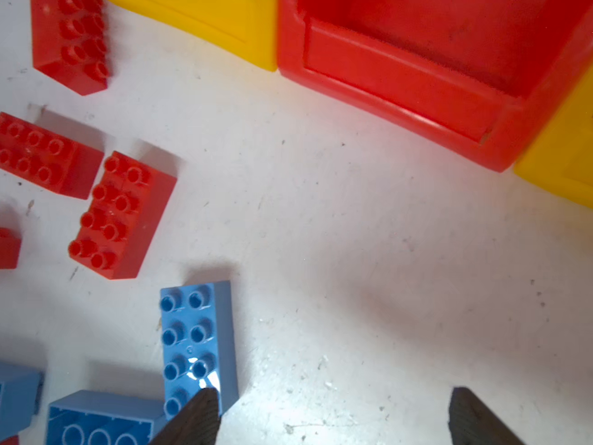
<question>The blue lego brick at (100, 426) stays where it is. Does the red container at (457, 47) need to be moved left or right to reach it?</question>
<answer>Left</answer>
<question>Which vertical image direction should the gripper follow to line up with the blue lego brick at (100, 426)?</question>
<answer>Down</answer>
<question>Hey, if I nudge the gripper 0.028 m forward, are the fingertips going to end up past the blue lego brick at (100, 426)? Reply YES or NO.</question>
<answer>NO</answer>
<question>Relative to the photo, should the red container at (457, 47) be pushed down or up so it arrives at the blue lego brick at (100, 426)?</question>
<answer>Down</answer>
